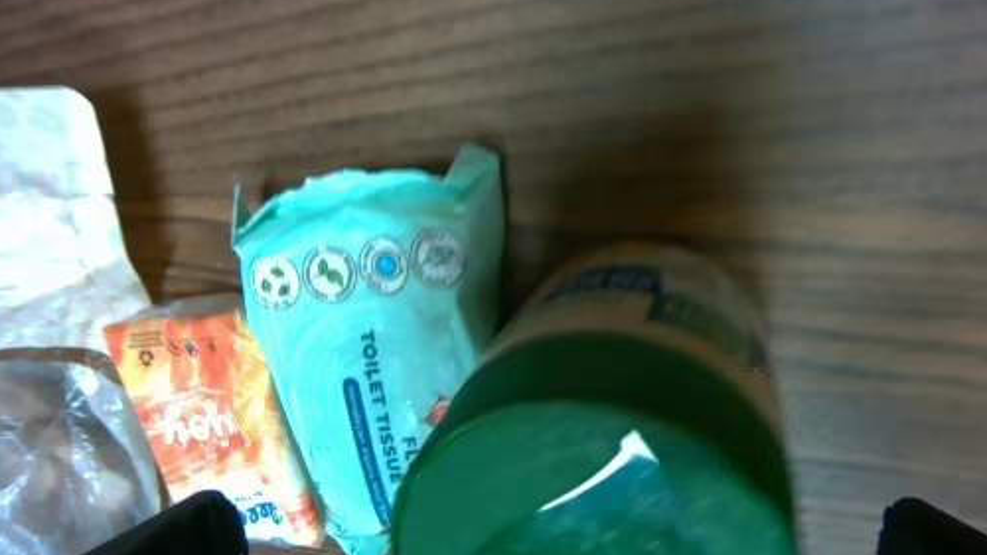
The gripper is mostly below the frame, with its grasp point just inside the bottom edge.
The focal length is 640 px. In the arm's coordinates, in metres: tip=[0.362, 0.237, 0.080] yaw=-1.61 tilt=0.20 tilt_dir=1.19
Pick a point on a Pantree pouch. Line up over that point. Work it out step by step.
Pantree pouch: at (368, 249)
Where the gripper would land: (573, 528)
Error right in the image: about -0.064 m
Error up in the image: about 0.021 m
Image right, in the arm's axes = (cos(yaw), sin(yaw)) = (cos(-1.61), sin(-1.61)) = (-0.039, -0.999)
Image up, in the arm's axes = (-sin(yaw), cos(yaw)) = (0.999, -0.039)
Move = error right * image right + error up * image up = -0.064 * (-0.039, -0.999) + 0.021 * (0.999, -0.039) = (0.023, 0.063) m
Target = tip + move = (0.362, 0.237) + (0.023, 0.063) = (0.385, 0.300) m
Distance to move = sqrt(0.023^2 + 0.063^2) = 0.067 m
Lined up already (within 0.02 m)? 0.067 >= 0.02, so no
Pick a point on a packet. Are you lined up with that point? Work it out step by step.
Packet: at (188, 356)
Where the gripper would land: (573, 528)
Error right in the image: about -0.119 m
Error up in the image: about -0.013 m, ignoring height (the point only appears above the landing spot because of the viewpoint)
Image right, in the arm's axes = (cos(yaw), sin(yaw)) = (cos(-1.61), sin(-1.61)) = (-0.039, -0.999)
Image up, in the arm's axes = (-sin(yaw), cos(yaw)) = (0.999, -0.039)
Move = error right * image right + error up * image up = -0.119 * (-0.039, -0.999) + (-0.013) * (0.999, -0.039) = (-0.008, 0.119) m
Target = tip + move = (0.362, 0.237) + (-0.008, 0.119) = (0.354, 0.356) m
Distance to move = sqrt((-0.008)^2 + 0.119^2) = 0.119 m
Lined up (within 0.02 m)? 0.119 >= 0.02, so no
